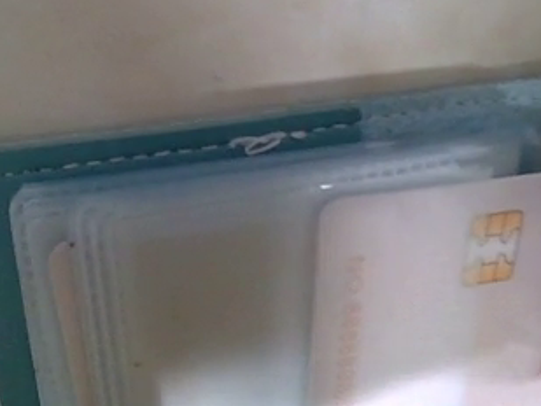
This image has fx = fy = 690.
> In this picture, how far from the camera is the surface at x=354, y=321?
9.9 cm
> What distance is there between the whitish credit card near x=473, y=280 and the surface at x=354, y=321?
1.9 cm
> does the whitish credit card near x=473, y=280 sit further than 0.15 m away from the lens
no
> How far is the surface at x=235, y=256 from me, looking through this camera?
9.0 cm
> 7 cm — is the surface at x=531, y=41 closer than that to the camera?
no
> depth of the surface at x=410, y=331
10.3 cm
